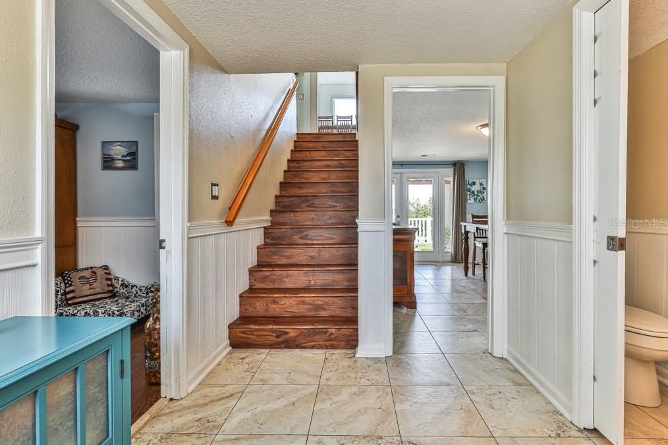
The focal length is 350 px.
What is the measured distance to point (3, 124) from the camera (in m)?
0.99

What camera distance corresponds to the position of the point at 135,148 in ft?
11.8

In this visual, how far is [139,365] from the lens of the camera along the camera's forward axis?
2401mm

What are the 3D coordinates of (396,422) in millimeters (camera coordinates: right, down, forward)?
(307, 975, 1724)

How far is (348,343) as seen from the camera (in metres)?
2.64

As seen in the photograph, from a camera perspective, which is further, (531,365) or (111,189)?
(111,189)

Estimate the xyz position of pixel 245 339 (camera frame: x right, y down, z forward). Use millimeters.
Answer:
(-667, 881, 2660)

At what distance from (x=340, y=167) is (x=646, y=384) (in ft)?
11.3

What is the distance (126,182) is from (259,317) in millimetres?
2068

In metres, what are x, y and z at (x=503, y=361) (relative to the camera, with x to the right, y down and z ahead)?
(1.16, 0.95, 2.42)

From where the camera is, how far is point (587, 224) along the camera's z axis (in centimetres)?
161

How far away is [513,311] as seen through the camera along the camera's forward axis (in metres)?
2.37

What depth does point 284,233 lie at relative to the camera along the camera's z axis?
3.58 m

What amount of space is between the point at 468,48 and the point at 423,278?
13.2 feet

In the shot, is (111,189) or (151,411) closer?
(151,411)

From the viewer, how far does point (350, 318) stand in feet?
9.12

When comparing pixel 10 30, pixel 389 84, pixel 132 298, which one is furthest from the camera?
pixel 132 298

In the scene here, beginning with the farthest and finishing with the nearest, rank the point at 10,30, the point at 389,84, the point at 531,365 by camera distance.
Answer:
1. the point at 389,84
2. the point at 531,365
3. the point at 10,30

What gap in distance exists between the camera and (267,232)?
360 cm

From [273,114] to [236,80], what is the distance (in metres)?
1.24

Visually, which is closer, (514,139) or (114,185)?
(514,139)

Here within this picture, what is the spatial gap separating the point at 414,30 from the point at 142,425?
8.21 ft

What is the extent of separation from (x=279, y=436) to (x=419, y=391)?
0.84 metres
